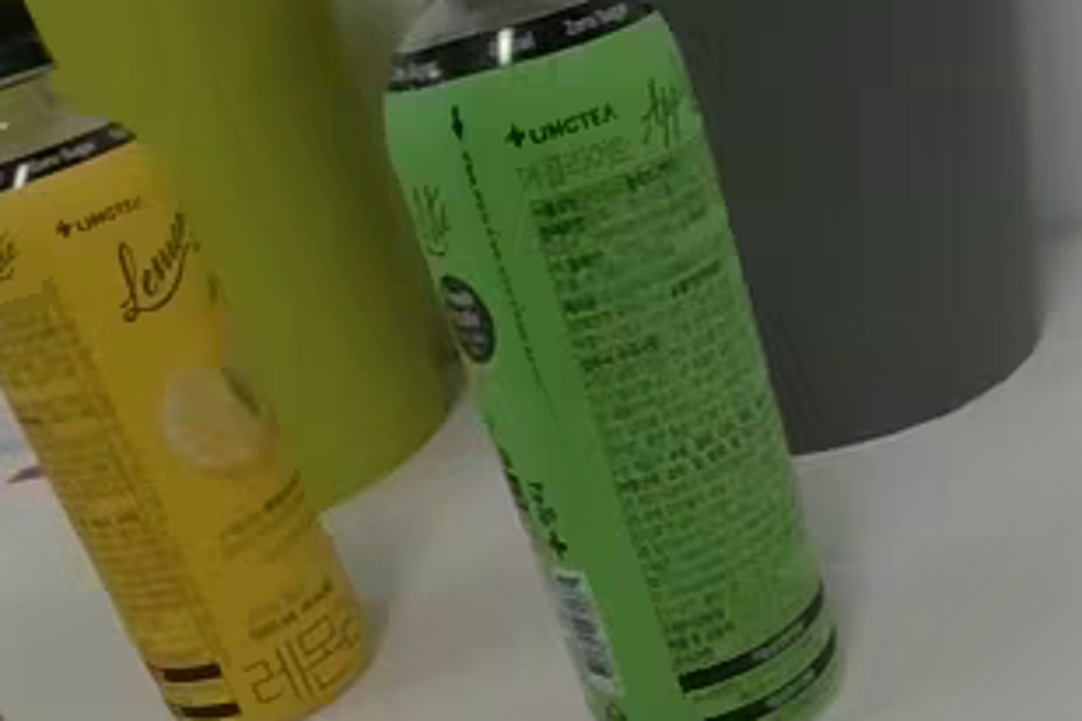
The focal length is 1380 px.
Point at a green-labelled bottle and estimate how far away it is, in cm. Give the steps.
Pixel: (614, 341)
Edge pixels: (468, 359), (740, 268)
Size in pixels = sqrt((740 - 468)**2 + (359 - 268)**2) = 287 px
Physical size ~ 6.0 cm
Distance from the camera = focal length * physical size / size in pixels = 1380 * 6.0 / 287 = 28.9 cm
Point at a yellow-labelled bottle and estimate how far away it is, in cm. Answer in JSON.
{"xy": [141, 414], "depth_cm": 35.2}
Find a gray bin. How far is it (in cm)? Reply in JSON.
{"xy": [793, 12], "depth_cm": 38.5}
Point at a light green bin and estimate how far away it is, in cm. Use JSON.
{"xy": [246, 169], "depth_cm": 48.3}
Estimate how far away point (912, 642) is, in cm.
34.3
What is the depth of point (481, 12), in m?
0.259
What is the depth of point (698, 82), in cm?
39.3
